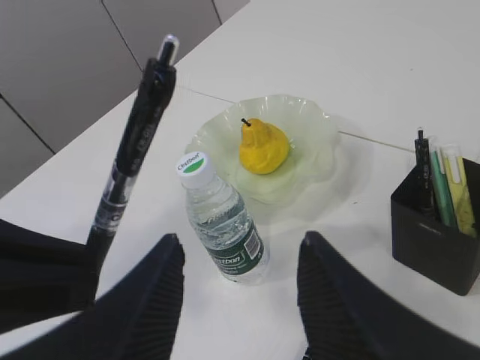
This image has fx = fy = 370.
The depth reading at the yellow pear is 499 millimetres.
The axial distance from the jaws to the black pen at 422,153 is 204 millimetres.
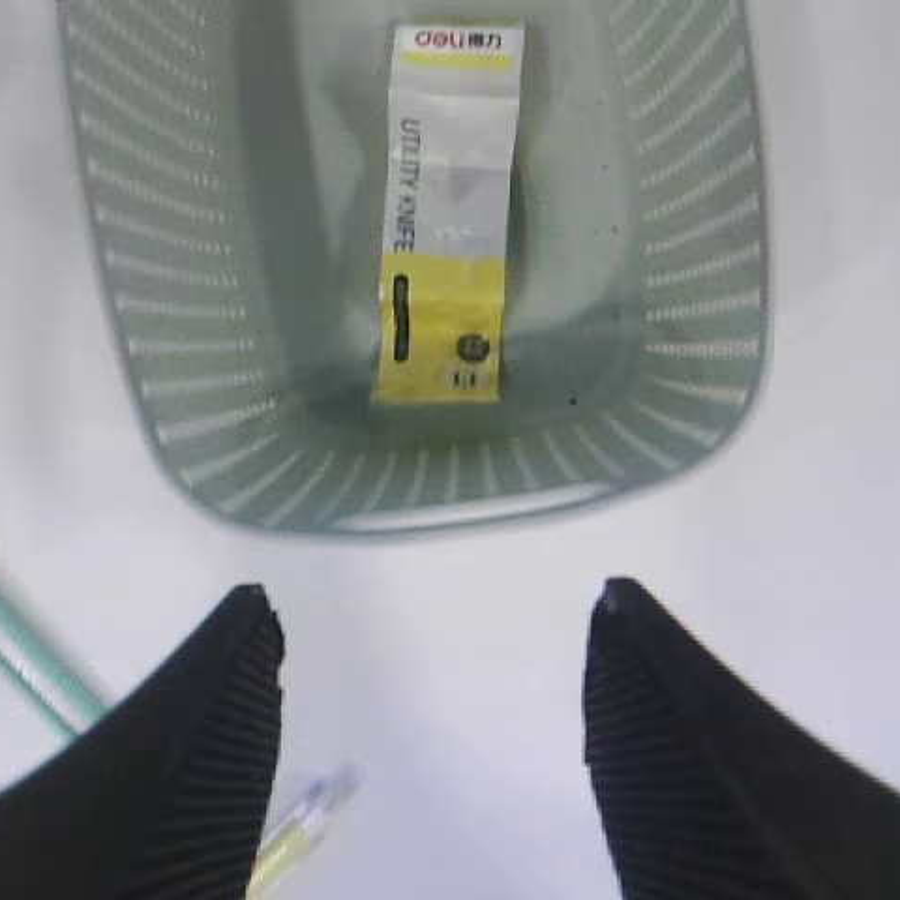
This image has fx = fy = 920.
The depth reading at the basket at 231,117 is 298 millimetres.
